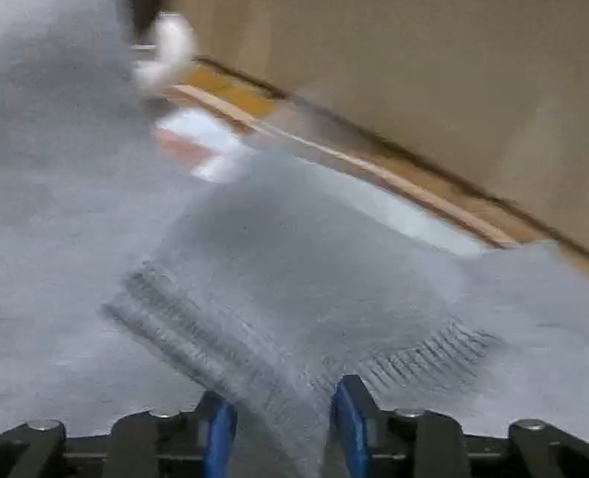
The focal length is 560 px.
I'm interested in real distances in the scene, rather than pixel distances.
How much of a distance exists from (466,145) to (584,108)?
0.306ft

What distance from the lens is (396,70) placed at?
390mm

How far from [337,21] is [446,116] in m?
0.106

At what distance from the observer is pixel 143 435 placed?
91 millimetres

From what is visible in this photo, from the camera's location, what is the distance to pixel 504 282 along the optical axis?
30.5 cm

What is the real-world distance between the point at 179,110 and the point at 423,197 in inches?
7.42

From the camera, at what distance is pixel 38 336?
186mm

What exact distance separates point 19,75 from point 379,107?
272mm

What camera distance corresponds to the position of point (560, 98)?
34.0cm

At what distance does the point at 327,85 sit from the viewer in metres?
0.424

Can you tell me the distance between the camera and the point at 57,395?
0.172 m

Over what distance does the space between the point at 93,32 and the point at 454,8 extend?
0.768 ft

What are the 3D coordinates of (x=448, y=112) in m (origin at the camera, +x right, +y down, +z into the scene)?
(0.110, -0.091, 0.387)

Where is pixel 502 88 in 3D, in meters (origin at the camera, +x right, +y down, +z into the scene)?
(0.142, -0.104, 0.358)

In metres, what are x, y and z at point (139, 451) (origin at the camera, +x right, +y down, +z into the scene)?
(-0.025, 0.035, 0.085)

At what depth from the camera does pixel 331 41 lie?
40.4 cm

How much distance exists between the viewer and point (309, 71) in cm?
42.6
